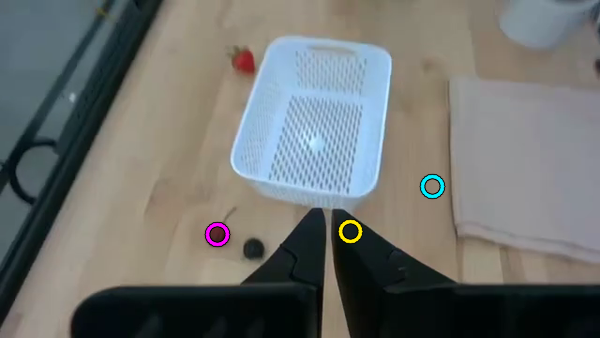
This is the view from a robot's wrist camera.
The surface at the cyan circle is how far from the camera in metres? I'd estimate 0.376 m.
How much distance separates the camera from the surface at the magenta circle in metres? I'd estimate 0.347 m.
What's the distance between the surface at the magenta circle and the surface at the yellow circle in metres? Roughly 0.288 m.
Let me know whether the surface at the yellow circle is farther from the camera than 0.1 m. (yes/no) No.
